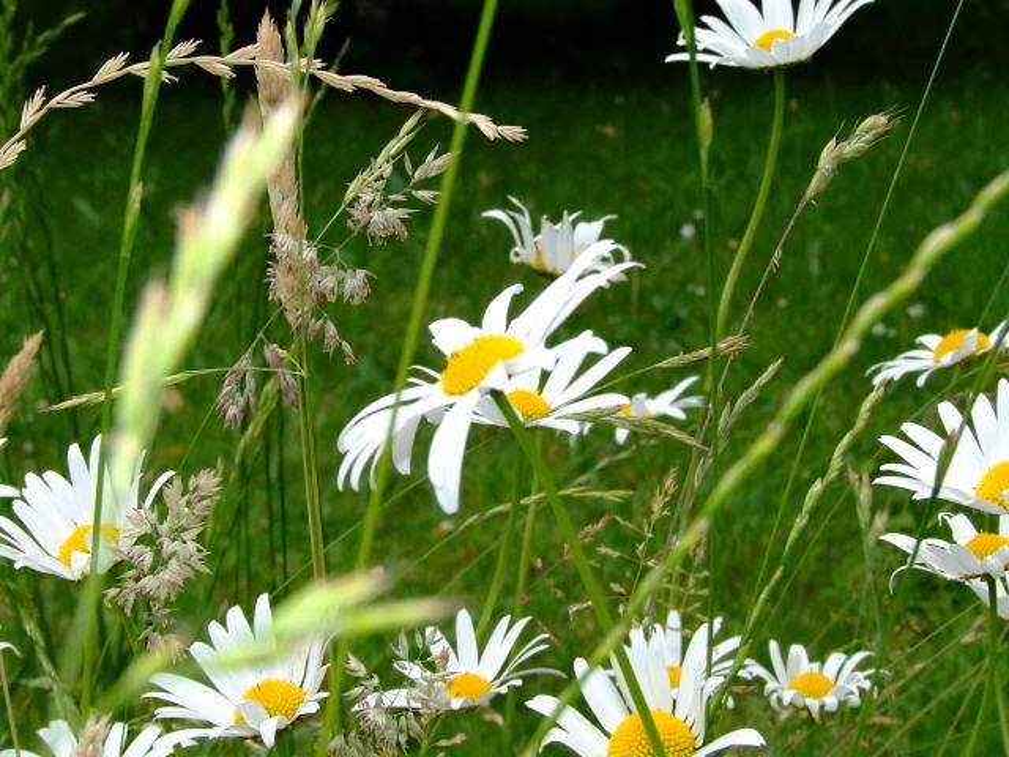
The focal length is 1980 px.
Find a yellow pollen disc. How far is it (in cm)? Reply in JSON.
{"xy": [478, 361], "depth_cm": 34.3}
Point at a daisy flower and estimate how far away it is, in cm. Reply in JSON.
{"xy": [467, 379], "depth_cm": 34.1}
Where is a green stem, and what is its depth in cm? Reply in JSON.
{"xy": [759, 201], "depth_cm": 41.7}
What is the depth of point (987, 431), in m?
0.43
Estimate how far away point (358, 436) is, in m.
0.36
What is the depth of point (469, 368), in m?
0.34
